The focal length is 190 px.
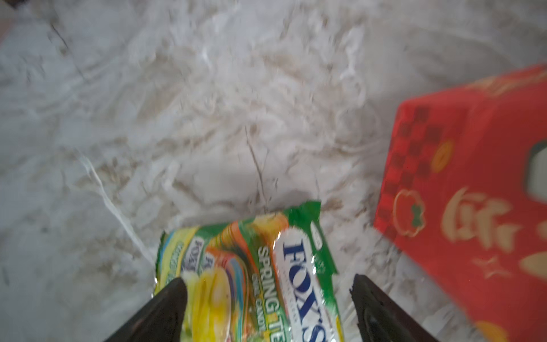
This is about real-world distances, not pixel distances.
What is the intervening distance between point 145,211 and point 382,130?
28.2 centimetres

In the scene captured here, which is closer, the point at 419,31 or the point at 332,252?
the point at 332,252

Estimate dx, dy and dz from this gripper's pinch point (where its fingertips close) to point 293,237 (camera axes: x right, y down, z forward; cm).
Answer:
(2.1, -0.4, 7.0)

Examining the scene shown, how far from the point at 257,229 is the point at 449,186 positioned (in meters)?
0.14

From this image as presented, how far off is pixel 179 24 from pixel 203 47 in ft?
0.18

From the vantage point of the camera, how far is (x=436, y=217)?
0.433 ft

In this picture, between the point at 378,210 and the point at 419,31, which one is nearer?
the point at 378,210

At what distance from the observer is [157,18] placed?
276 millimetres

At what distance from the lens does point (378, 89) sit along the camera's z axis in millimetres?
258

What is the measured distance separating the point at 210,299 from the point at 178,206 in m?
0.09

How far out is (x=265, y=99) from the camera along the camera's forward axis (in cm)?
24.3

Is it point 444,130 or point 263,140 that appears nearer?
point 444,130

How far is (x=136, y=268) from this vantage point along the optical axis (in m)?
0.18

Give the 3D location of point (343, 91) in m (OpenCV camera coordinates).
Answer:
(0.098, -0.109, 0.254)

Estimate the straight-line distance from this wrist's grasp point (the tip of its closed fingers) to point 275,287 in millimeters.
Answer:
58

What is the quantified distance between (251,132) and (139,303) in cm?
19.0

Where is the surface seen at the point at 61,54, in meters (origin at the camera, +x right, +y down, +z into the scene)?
(-0.269, -0.152, 0.247)

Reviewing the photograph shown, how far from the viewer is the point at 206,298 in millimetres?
144

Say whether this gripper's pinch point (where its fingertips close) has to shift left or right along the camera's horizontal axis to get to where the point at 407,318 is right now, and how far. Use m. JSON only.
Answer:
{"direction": "right", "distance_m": 0.049}

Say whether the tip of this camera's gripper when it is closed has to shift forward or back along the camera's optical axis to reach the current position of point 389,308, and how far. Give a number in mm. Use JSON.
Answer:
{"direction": "back", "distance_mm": 24}

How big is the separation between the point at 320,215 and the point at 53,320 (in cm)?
25.3

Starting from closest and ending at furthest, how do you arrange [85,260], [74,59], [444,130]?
1. [444,130]
2. [85,260]
3. [74,59]

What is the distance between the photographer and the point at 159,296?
0.260 ft

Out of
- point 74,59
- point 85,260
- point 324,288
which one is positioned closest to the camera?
point 324,288

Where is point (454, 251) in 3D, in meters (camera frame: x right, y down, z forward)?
(0.119, 0.043, 0.123)

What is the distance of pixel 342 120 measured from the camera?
9.42 inches

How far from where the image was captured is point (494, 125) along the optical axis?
9.7cm
